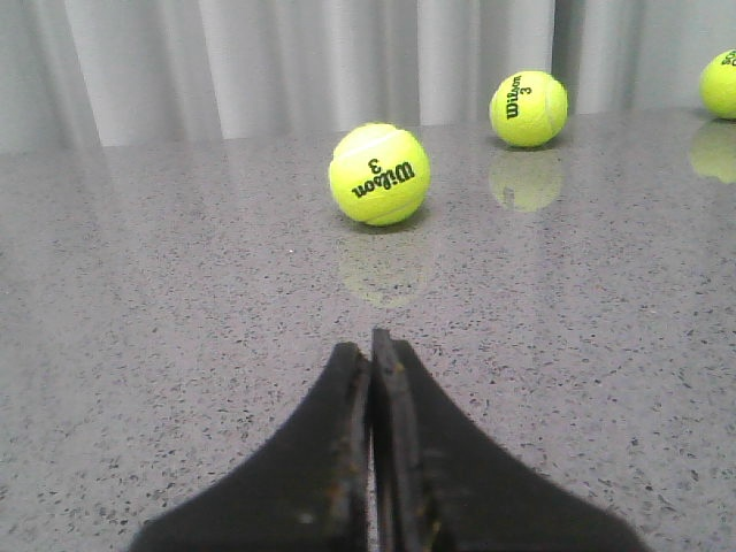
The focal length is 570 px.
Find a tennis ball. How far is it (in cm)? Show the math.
Pixel: (380, 174)
Edge pixels: (328, 174), (430, 174)
Size in pixels = 430 - 328 = 102 px
Physical size ≈ 6.6 cm
Distance from the camera = focal length * physical size / size in pixels = 570 * 6.6 / 102 = 36.9 cm
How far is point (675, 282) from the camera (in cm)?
28.8
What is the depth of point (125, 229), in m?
0.415
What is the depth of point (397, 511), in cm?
7.9
